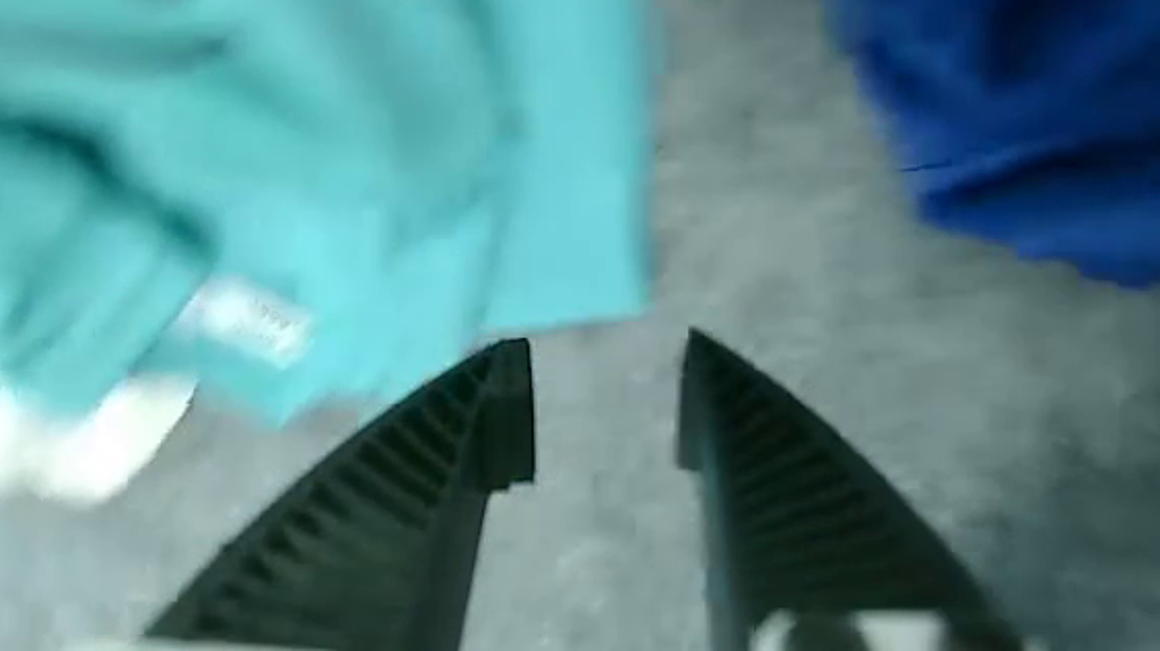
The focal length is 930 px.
Query: Which side of the frame should the arm head for if it wants to avoid the teal shirt at (283, 81): right or left?
Result: Right
Query: Is a small leftward camera yaw a good way to centre the teal shirt at (283, 81)?
Result: Yes
